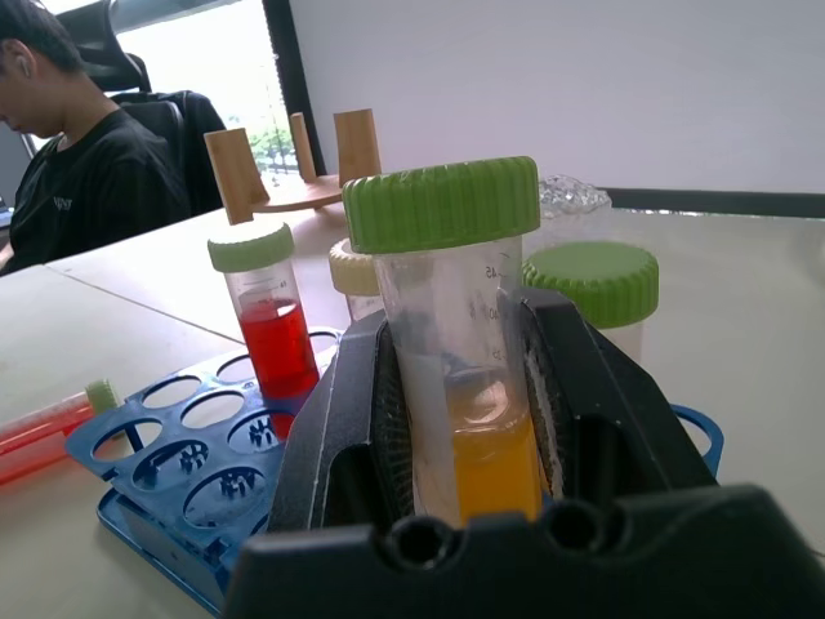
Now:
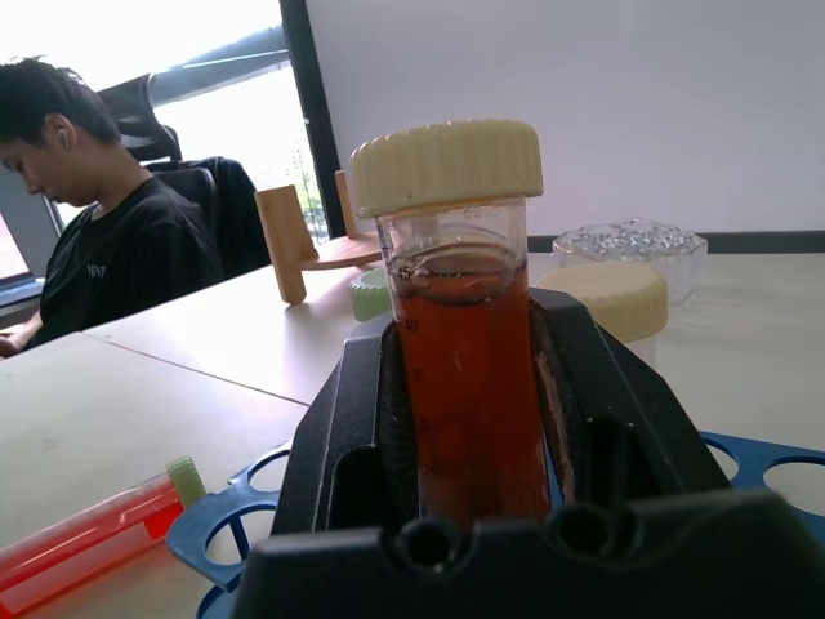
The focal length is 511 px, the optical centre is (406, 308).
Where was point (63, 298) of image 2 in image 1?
[32, 229]
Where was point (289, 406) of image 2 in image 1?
[217, 340]
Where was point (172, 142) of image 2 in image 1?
[137, 73]
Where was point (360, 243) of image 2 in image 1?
[315, 186]
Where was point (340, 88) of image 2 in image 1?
[306, 24]
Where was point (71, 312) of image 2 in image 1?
[40, 243]
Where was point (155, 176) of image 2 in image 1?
[121, 108]
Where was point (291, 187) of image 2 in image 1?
[242, 130]
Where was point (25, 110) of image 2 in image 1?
out of view
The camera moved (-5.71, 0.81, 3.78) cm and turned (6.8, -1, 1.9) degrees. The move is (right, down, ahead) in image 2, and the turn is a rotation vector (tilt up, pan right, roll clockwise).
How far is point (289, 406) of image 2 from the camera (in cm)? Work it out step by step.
In image 1: (217, 340)
Lens distortion: small
With the camera's turn undone = (217, 340) rotated by (-6.8, 1, -1.9) degrees = (226, 407)
Parallax in x = 226 - 289 = -63 px
Pixels from centre = 226 - 406 = -180 px
Depth = (focal length * move right - pixels from centre * move ahead) / parallax = (511 * (-5.71) - (-180) * 3.78) / (-63) = (-2917.81 - (-680.4)) / (-63) = -2237.41 / (-63) = 35.5 cm
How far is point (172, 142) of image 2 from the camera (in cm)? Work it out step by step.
In image 1: (137, 73)
Lens distortion: small
With the camera's turn undone = (137, 73) rotated by (-6.8, 1, -1.9) degrees = (154, 153)
Parallax in x = 154 - 172 = -18 px
Pixels from centre = 154 - 406 = -252 px
Depth = (focal length * move right - pixels from centre * move ahead) / parallax = (511 * (-5.71) - (-252) * 3.78) / (-18) = (-2917.81 - (-952.56)) / (-18) = -1965.25 / (-18) = 109.2 cm
